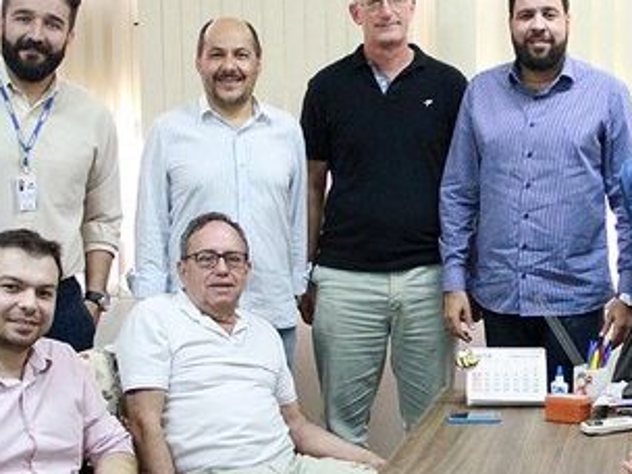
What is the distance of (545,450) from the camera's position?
2199 mm

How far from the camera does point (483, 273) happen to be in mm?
3264

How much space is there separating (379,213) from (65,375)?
4.04ft

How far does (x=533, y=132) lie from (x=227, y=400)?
3.70 feet

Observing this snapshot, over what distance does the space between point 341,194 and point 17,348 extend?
132 cm

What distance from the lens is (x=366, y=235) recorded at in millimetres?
3356

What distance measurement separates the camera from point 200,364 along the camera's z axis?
2.71m

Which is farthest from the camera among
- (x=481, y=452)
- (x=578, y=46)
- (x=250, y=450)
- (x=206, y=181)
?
(x=578, y=46)

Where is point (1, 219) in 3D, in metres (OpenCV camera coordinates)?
(-0.78, -0.04, 3.03)

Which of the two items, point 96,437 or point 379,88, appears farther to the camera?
point 379,88

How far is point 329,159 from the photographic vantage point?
351 centimetres

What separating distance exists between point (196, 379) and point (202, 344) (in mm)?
86

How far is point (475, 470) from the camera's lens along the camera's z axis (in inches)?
81.8

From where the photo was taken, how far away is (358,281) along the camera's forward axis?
11.1ft

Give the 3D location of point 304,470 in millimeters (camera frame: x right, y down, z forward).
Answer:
(-27, 545, 2712)

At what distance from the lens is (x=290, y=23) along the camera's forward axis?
4.24 m

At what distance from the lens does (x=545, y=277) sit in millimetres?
3161

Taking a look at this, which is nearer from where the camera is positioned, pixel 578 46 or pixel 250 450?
pixel 250 450

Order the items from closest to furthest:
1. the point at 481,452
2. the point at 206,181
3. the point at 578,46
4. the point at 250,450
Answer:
the point at 481,452 → the point at 250,450 → the point at 206,181 → the point at 578,46

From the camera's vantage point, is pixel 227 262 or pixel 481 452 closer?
pixel 481 452

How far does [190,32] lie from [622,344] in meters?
2.13

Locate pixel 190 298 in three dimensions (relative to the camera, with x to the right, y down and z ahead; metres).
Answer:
(-0.30, 0.15, 2.80)

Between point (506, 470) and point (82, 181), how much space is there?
1.53m
